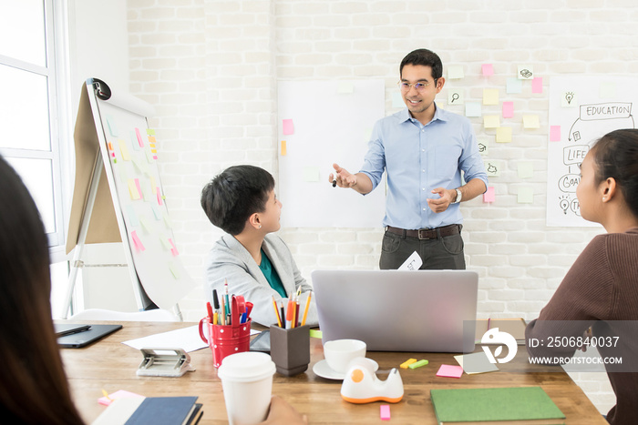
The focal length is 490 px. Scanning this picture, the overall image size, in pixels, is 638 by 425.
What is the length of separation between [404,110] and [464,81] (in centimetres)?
58

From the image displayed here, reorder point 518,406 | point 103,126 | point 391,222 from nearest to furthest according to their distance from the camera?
point 518,406
point 103,126
point 391,222

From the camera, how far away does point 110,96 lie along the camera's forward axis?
2.13 meters

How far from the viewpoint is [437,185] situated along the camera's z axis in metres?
2.79

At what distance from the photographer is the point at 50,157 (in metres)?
2.74

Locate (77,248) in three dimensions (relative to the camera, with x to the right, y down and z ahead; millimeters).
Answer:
(-1117, 169, 2256)

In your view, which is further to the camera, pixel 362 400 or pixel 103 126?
pixel 103 126

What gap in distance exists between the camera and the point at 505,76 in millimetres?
3145

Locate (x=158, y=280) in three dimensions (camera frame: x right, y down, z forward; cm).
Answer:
(-73, 31, 222)

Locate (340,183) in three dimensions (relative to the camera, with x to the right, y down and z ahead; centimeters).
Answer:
(11, -15, 258)

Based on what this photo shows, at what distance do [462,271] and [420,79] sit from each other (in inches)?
68.7

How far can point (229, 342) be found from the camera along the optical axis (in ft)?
3.89

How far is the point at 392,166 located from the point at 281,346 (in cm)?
191

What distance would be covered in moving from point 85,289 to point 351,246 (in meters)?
1.68

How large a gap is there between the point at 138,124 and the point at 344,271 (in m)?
1.77

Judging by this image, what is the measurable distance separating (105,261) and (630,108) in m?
3.44

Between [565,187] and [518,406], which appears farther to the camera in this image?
[565,187]

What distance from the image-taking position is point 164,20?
3346 millimetres

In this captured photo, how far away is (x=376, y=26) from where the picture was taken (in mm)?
3195

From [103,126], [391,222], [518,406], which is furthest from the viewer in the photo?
[391,222]

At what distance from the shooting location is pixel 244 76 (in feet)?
10.4

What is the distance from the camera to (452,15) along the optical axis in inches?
124

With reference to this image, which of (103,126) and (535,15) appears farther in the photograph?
(535,15)
